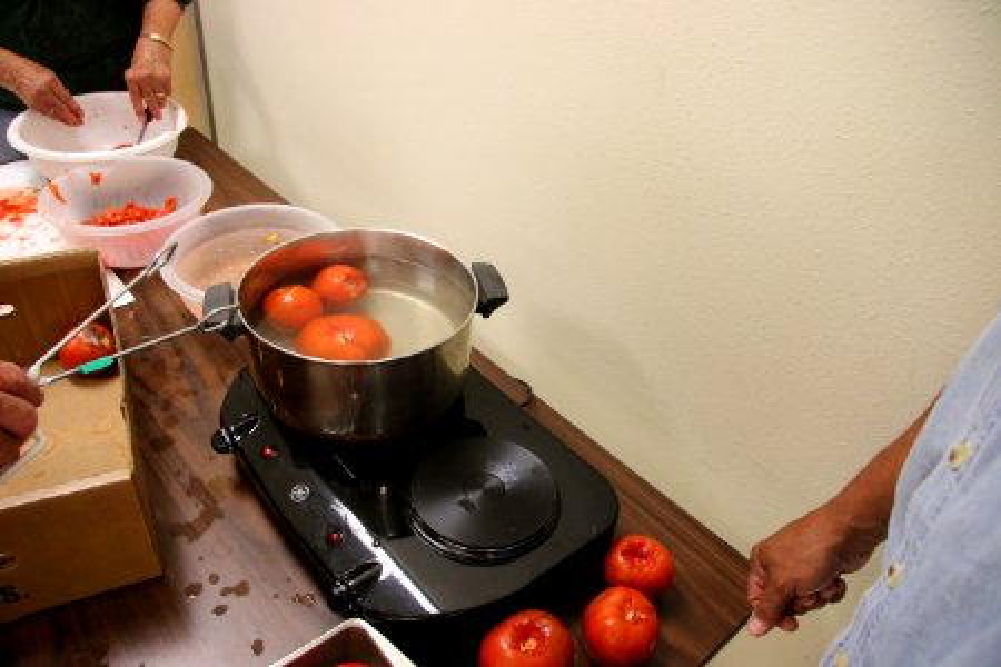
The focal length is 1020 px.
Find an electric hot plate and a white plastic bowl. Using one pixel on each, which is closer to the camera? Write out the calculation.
Electric hot plate: pixel (423, 503), depth ≈ 105.4 cm
White plastic bowl: pixel (232, 245), depth ≈ 146.0 cm
Comparison: 105.4 < 146.0
Answer: electric hot plate
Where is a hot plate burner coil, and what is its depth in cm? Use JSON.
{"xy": [483, 501], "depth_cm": 105.6}
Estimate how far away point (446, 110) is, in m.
1.45
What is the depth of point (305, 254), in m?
1.21
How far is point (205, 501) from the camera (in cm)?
115.7
